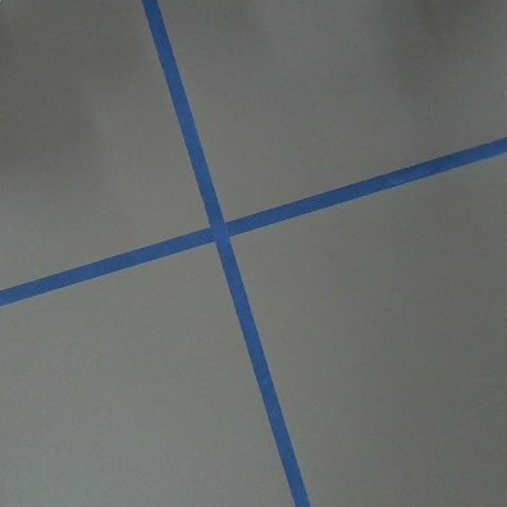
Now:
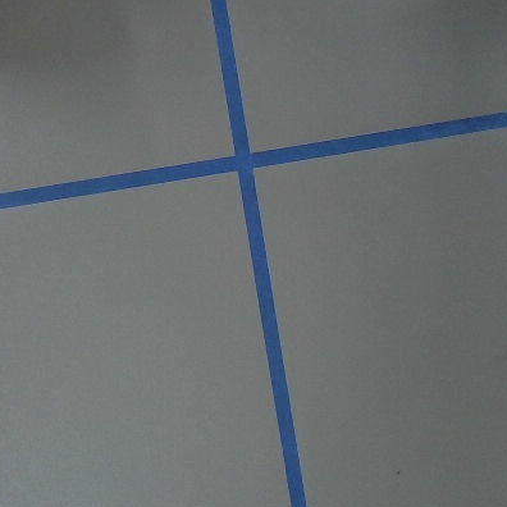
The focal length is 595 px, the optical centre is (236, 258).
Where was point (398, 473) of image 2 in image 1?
out of view
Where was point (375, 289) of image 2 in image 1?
[363, 338]
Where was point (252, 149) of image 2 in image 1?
[226, 218]
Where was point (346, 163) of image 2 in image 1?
[318, 219]
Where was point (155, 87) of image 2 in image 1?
[124, 172]
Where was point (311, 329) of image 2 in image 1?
[307, 384]
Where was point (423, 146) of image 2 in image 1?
[391, 193]
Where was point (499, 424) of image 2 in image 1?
[500, 450]
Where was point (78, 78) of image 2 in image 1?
[49, 173]
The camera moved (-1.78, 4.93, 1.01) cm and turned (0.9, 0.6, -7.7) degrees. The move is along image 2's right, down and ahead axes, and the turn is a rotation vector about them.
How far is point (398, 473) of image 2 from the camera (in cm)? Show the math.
Same point in image 1: out of view, so can't triangulate
Estimated depth ~ 39.1 cm
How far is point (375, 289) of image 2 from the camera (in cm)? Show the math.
Same point in image 1: (363, 338)
Lens distortion: small
Without the rotation = (363, 338) rotated by (-0.9, -0.6, 7.7) degrees = (344, 363)
Parallax in y = 363 - 289 = 74 px
Pixels from centre = 363 - 258 = 105 px
Depth = (focal length * move down - pixels from centre * move ahead) / parallax = (595 * 4.93 - 105 * 1.01) / 74 = (2933.35 - 106.05) / 74 = 2827.3 / 74 = 38.2 cm
